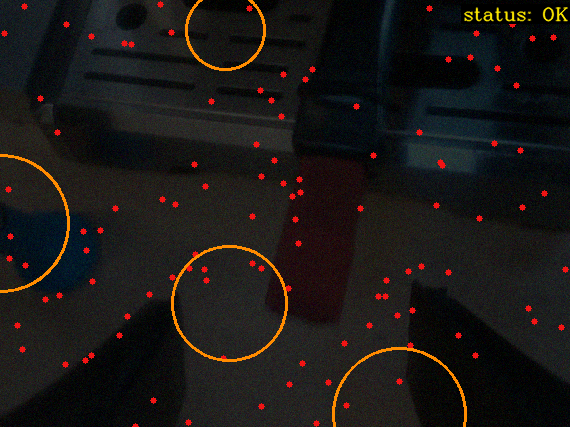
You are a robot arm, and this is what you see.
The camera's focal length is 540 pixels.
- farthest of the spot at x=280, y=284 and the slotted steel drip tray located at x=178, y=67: slotted steel drip tray located at x=178, y=67
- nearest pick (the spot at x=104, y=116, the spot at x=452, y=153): spot at x=452, y=153
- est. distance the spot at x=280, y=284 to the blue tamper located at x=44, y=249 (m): 0.203
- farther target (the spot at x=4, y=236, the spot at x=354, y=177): spot at x=4, y=236
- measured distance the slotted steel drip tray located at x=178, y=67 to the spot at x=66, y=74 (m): 0.067
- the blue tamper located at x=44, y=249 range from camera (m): 0.304
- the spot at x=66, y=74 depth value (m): 0.309
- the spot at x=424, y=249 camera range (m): 0.302
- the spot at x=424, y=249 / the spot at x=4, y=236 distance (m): 0.219
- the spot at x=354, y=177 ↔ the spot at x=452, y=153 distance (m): 0.117
